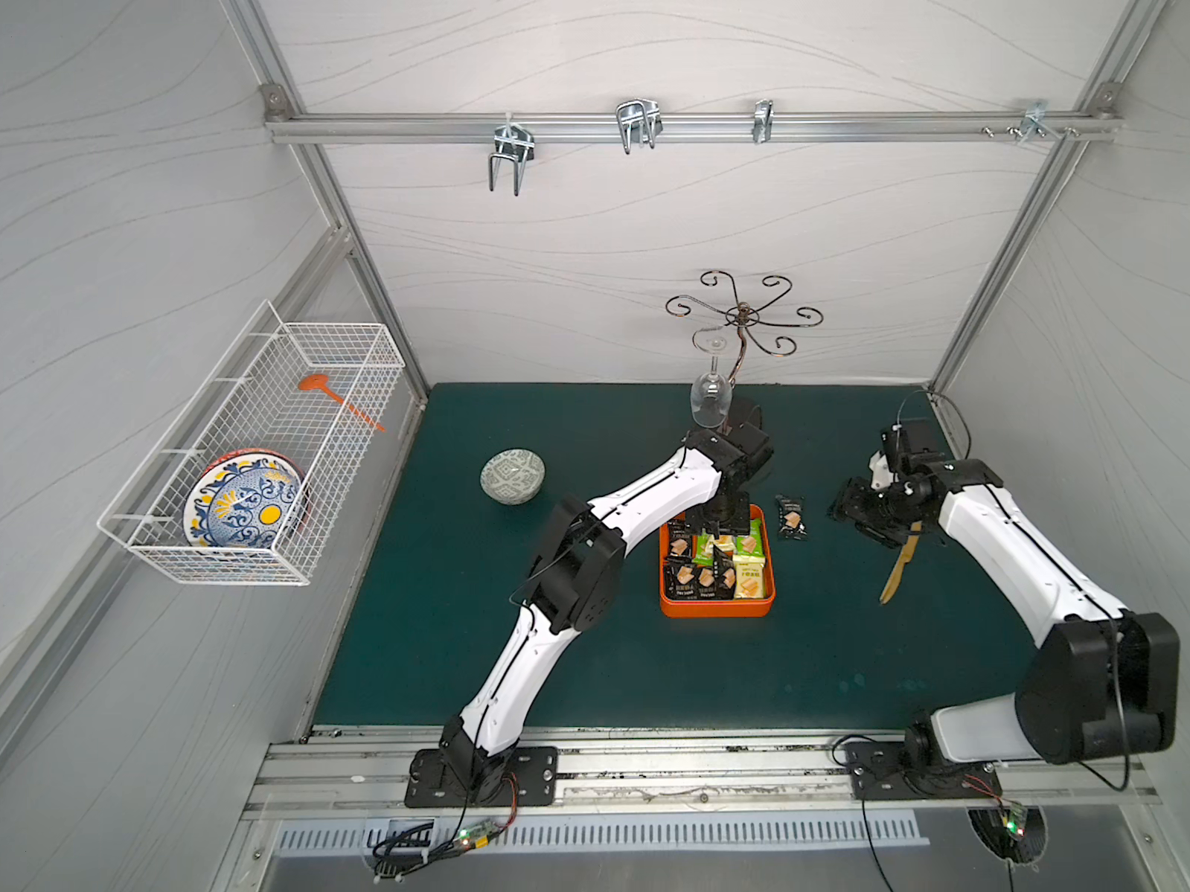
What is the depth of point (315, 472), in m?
0.609
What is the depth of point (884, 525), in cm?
75.2
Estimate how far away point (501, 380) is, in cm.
125.3
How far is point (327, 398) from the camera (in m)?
0.781
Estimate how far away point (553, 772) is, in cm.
74.8
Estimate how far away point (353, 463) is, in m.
0.698
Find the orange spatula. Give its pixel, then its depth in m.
(317, 382), 0.792 m
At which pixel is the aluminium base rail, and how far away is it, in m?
(606, 774), 0.762 m
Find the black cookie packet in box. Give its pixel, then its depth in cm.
(681, 577), 90.7 cm
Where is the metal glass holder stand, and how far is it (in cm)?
(734, 441), 78.9 cm
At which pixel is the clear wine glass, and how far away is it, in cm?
(709, 399), 91.4 cm
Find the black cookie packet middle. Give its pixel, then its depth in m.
(718, 579), 0.903 m
